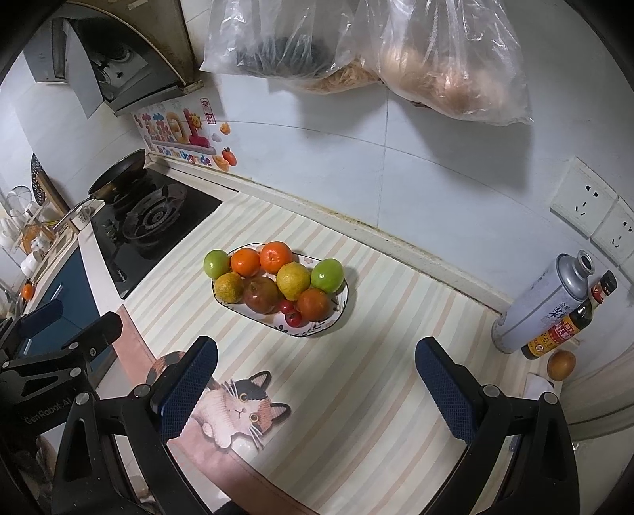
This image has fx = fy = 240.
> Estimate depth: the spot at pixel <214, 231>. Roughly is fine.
59 cm.
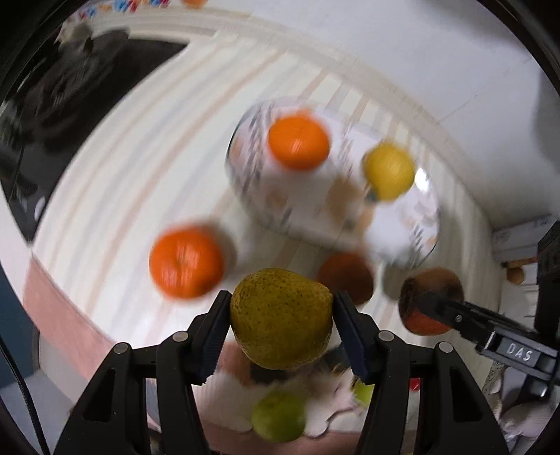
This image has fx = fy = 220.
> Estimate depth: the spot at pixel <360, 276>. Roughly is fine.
17 cm.
